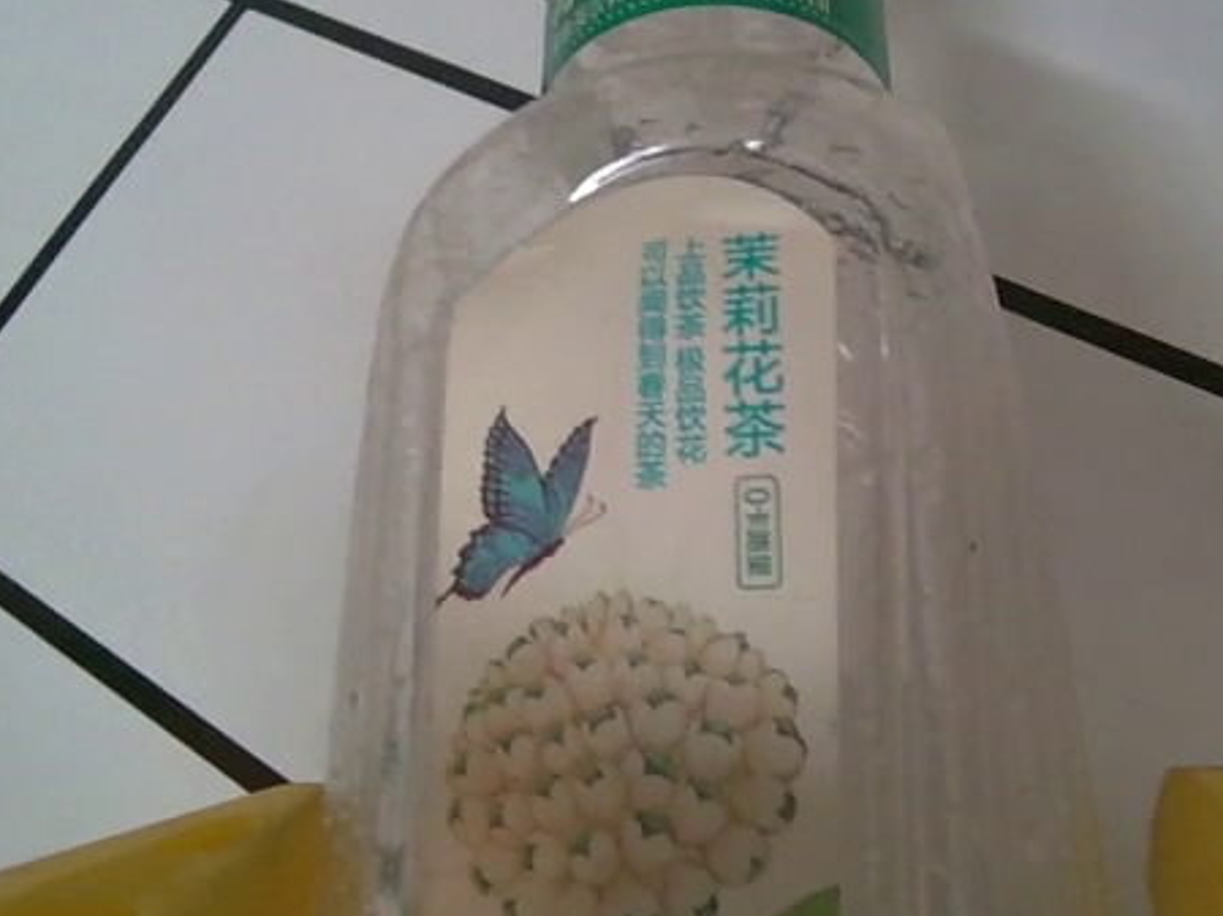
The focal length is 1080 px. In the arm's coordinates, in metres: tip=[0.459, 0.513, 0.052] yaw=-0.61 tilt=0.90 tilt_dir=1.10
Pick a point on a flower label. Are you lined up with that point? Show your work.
Flower label: at (629, 822)
Spot straight below the gripper: (751, 834)
Offset right in the image ≈ -0.004 m
Offset up in the image ≈ -0.001 m
Image right, in the arm's axes = (cos(yaw), sin(yaw)) = (cos(-0.61), sin(-0.61)) = (0.820, -0.573)
Image up, in the arm's axes = (-sin(yaw), cos(yaw)) = (0.573, 0.820)
Move = offset right · image right + offset up · image up = -0.004 · (0.820, -0.573) + (-0.001) · (0.573, 0.820) = (-0.004, 0.001) m
New position = tip + move = (0.459, 0.513) + (-0.004, 0.001) = (0.455, 0.514) m
Distance to move = √((-0.004)² + 0.001²) = 0.004 m
Lined up (within 0.02 m)? 0.004 < 0.02, so yes
